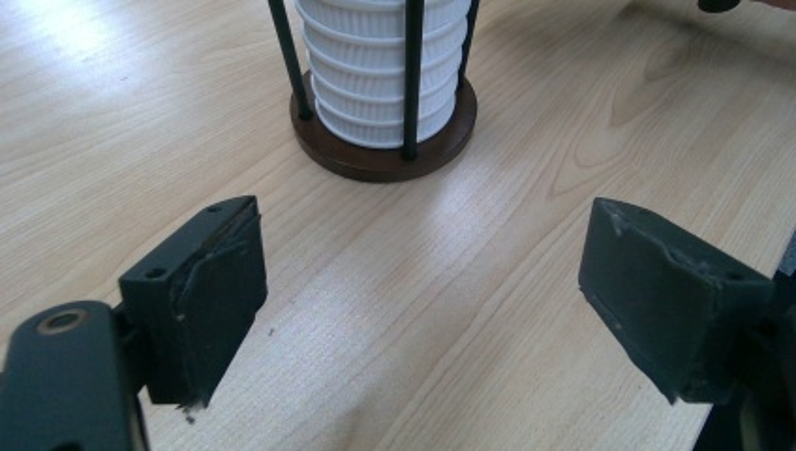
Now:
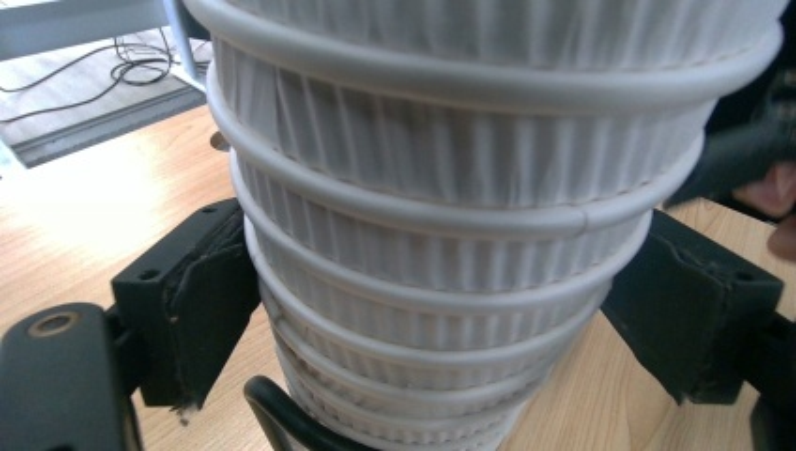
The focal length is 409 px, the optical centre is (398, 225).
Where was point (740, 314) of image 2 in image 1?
on the gripper
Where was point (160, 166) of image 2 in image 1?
out of view
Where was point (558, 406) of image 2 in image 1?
[547, 96]
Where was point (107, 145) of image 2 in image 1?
out of view
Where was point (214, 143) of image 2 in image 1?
out of view
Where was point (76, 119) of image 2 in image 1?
out of view
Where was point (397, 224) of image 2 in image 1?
out of view
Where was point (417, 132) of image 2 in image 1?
out of view
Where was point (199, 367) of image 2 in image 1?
on the gripper
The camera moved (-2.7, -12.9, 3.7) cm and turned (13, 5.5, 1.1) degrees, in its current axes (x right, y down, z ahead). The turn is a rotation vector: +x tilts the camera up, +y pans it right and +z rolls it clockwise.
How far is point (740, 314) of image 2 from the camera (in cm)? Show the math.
In image 1: it moves with the camera, so can't triangulate
Depth by eye ≈ 6.5 cm
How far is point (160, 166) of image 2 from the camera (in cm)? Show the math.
In image 1: out of view, so can't triangulate
Depth by eye ≈ 37.3 cm
